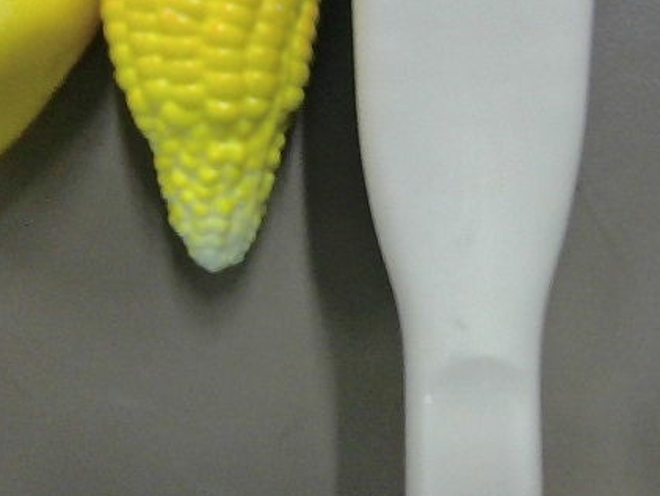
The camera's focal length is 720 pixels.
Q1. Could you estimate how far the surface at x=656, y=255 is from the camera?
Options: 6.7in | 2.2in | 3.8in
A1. 6.7in

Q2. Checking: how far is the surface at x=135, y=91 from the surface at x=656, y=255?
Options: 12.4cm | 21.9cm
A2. 12.4cm

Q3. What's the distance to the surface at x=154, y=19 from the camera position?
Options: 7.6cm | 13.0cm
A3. 13.0cm

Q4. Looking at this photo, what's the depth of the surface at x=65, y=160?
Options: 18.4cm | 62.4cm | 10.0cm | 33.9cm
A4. 18.4cm

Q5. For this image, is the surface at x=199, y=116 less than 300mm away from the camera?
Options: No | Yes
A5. Yes

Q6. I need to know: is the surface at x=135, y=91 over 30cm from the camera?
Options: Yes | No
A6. No

